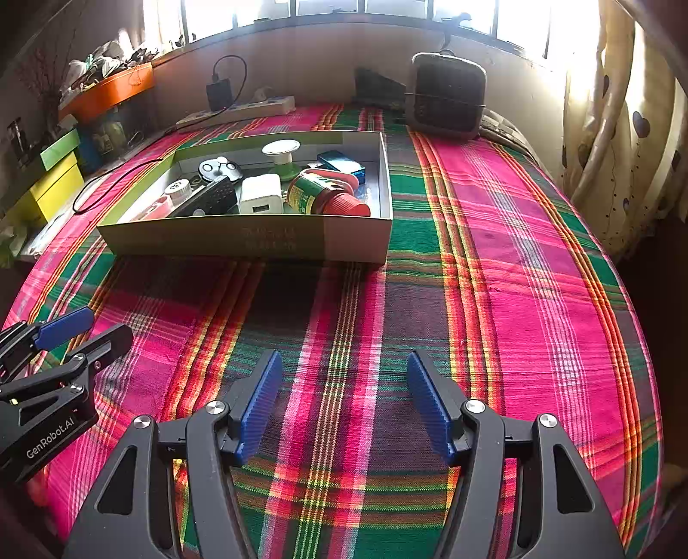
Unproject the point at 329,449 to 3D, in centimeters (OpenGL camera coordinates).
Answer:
(-0.6, -6.9, -10.0)

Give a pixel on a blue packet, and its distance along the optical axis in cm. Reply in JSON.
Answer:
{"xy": [342, 164], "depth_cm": 21.7}

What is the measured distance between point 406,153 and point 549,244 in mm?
190

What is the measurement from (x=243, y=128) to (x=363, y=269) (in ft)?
1.235

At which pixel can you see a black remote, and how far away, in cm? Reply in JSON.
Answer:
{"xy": [211, 198], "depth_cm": 18.1}

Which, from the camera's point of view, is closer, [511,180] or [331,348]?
[331,348]

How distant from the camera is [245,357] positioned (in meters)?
0.127

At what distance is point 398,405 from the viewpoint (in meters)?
0.112

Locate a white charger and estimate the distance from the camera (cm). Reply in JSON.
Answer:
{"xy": [260, 196], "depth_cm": 17.7}

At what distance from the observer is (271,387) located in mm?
99

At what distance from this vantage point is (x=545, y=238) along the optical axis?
0.188 metres

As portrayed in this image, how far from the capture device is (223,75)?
410 millimetres

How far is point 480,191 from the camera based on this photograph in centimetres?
23.0

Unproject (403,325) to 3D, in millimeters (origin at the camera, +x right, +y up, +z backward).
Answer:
(33, -20, -138)

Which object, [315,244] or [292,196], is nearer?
[315,244]

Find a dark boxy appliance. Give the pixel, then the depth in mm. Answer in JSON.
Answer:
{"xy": [447, 95], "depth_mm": 277}

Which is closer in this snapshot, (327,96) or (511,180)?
(511,180)

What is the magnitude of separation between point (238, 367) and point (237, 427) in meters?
0.061

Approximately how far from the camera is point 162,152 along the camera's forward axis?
346 mm

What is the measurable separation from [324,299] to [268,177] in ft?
0.386

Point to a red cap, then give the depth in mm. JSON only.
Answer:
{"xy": [348, 206], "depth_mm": 155}

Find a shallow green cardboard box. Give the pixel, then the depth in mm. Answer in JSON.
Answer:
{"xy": [258, 241], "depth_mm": 155}

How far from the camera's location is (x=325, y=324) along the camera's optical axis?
139 mm
